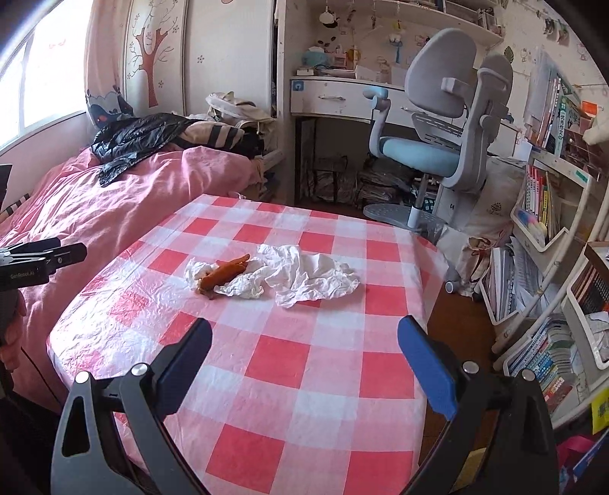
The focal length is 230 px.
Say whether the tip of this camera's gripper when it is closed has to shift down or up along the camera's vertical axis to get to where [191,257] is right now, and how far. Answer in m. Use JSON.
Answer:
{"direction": "up", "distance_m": 0.034}

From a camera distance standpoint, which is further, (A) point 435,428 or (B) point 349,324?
(A) point 435,428

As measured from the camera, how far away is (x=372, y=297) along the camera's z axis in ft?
0.958

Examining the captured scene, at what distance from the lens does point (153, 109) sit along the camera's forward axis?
3.502ft

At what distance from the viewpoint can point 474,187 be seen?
515 mm

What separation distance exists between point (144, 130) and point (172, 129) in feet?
0.664

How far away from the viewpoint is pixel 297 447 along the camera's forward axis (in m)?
0.148

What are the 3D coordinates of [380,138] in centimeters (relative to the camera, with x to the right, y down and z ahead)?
(25.9, -40.1, 69.9)

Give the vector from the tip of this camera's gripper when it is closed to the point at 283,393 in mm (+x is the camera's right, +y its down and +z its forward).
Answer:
(-20, 91, 62)

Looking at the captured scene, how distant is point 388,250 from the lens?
1.220 feet

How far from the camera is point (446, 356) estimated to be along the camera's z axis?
73 mm

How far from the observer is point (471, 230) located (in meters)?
0.741

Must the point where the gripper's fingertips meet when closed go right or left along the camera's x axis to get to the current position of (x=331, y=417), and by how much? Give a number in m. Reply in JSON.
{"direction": "right", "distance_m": 0.023}

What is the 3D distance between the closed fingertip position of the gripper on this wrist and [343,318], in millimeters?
149

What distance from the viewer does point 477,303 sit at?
0.814 m

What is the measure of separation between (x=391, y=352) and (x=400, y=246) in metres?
0.211

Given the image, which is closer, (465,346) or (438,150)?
(438,150)

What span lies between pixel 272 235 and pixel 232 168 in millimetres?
371

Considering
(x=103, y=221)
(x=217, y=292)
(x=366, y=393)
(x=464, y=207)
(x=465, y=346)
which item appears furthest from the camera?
(x=464, y=207)

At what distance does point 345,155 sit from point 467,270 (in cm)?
114.7

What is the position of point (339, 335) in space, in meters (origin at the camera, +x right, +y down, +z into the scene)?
(0.039, 0.088, 0.247)

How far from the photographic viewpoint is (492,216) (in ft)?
2.150

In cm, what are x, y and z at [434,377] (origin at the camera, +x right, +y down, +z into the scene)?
(4.9, 4.6, 7.1)

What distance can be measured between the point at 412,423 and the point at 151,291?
358 millimetres

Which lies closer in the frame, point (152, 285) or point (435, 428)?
point (152, 285)

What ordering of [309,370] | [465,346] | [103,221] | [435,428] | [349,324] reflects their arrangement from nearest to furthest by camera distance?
[309,370], [349,324], [103,221], [435,428], [465,346]

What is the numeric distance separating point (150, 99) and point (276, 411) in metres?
1.742
